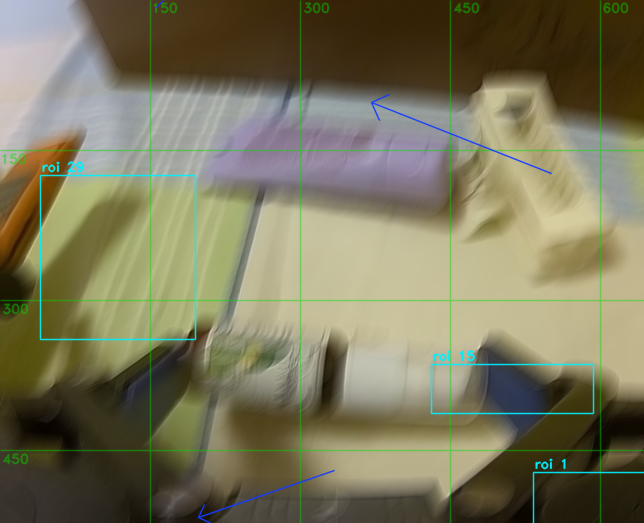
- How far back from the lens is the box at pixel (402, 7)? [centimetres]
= 20.6
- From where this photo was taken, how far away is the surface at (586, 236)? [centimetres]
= 17.3
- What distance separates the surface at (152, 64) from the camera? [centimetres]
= 27.6
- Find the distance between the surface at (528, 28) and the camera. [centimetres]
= 19.5
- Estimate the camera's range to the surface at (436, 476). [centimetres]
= 15.8
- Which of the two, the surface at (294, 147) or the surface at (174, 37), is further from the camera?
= surface at (174, 37)
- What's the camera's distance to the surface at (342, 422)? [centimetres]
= 17.3
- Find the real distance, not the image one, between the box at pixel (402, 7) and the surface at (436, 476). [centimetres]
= 18.8
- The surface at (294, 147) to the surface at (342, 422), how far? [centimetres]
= 11.6
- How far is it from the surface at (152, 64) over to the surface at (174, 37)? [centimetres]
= 3.1
